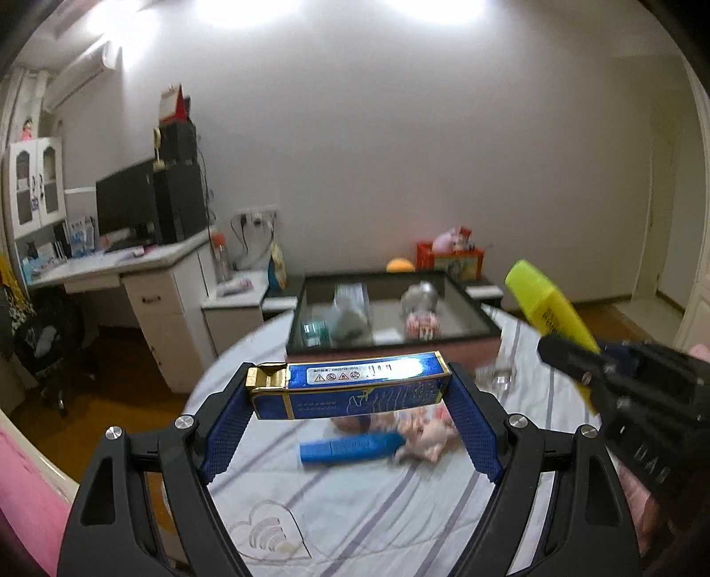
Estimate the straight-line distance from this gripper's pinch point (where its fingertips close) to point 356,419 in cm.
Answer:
16.0

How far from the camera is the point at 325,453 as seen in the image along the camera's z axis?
223 mm

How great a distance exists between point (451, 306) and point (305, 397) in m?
0.43

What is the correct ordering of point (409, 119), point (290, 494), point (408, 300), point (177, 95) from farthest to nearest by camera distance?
point (409, 119), point (177, 95), point (408, 300), point (290, 494)

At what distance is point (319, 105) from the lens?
3.738 ft

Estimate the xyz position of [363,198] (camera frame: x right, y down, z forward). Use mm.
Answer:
(80, -485, 1360)

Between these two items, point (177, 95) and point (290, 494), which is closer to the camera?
point (290, 494)

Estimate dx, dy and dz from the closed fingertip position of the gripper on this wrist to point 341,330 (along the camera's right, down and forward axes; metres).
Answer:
(-0.010, 0.022, 0.274)

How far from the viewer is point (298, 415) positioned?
0.325ft

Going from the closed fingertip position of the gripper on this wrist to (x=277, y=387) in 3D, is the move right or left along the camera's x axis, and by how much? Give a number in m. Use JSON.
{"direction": "left", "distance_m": 0.026}

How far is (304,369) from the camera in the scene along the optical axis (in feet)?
0.33

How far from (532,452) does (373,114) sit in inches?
57.84

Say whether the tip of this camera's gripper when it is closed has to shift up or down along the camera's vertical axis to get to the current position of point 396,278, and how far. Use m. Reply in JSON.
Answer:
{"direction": "up", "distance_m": 0.062}

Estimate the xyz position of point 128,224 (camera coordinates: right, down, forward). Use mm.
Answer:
(-1224, -376, 1128)

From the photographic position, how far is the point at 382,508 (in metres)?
0.18

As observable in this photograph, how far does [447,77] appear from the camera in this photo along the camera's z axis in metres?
1.08

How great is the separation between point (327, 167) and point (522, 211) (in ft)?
4.02

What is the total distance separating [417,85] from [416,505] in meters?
1.61

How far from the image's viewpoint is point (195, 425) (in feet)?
0.22

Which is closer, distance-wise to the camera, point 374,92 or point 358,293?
point 358,293

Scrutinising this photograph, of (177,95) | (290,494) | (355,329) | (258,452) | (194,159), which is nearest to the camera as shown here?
(290,494)

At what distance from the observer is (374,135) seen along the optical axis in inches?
48.13

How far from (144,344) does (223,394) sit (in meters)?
2.04

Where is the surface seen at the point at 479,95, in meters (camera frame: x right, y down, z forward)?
(0.746, -1.121, 1.127)

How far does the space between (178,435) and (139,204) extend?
157.4cm

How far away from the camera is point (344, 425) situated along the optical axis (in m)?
0.26
